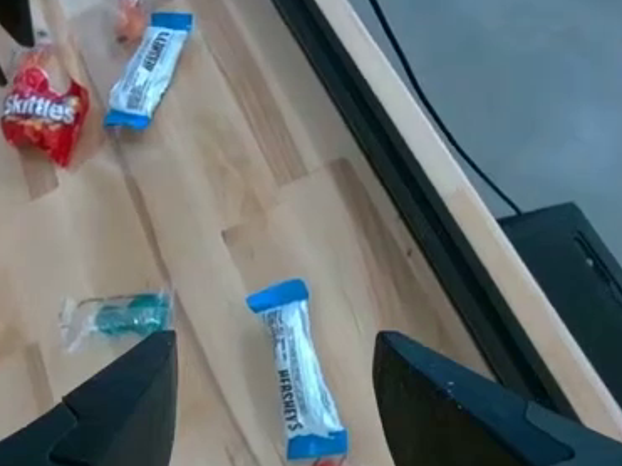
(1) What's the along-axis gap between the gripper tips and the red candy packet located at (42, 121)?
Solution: ~0.273 m
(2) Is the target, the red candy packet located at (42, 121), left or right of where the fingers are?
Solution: left
